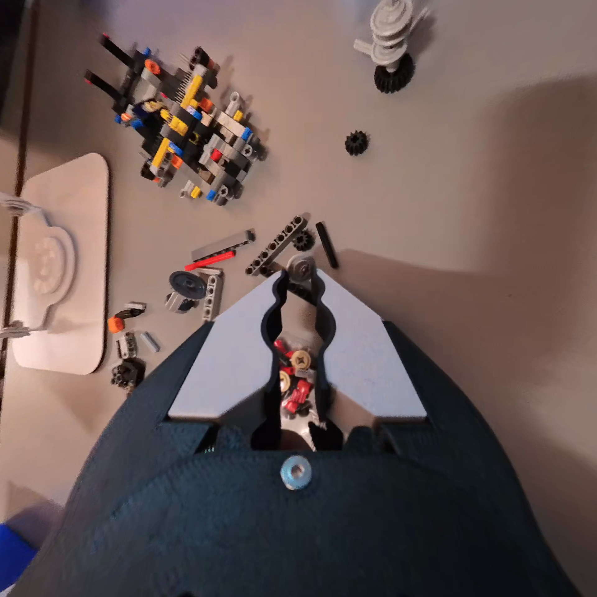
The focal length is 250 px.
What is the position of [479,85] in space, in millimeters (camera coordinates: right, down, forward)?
(97, -114, 134)

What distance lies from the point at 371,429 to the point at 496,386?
105 millimetres

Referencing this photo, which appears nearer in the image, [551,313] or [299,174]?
[551,313]

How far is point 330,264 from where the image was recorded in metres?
0.16

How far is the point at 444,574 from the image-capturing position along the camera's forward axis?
0.04m

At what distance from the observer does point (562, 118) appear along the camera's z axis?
0.396ft

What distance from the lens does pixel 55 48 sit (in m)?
0.30

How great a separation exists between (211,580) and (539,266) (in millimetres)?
165

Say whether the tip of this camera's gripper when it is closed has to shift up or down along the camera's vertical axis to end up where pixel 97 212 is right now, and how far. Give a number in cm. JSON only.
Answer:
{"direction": "up", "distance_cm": 7.0}

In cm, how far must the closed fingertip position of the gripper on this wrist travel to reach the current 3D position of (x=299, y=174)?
7.4

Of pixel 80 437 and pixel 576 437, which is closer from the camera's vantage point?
pixel 576 437

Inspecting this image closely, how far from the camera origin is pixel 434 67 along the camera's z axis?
143 millimetres

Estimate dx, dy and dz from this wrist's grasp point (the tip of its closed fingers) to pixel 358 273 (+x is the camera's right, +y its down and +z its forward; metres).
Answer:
(0.037, 0.000, 0.003)

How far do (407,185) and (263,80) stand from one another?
0.453 feet

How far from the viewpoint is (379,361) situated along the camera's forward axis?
0.08 m

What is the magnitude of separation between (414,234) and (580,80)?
0.321 ft

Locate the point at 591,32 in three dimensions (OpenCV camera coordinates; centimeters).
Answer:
(13.8, -12.5, 11.8)

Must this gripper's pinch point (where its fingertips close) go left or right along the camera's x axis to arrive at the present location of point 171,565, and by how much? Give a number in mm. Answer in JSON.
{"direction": "left", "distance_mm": 20}

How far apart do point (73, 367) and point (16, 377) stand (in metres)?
0.12

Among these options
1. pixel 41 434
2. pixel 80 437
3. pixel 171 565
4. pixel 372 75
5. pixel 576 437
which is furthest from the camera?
pixel 41 434

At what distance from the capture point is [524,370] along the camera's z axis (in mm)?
122

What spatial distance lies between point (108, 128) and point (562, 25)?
353mm

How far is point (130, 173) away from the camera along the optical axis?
241 mm

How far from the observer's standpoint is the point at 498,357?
12.6 centimetres

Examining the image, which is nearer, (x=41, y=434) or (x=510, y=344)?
(x=510, y=344)

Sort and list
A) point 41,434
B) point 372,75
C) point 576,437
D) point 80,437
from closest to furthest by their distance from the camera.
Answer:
point 576,437, point 372,75, point 80,437, point 41,434

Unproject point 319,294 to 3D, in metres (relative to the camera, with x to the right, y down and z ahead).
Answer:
(0.010, -0.002, 0.116)
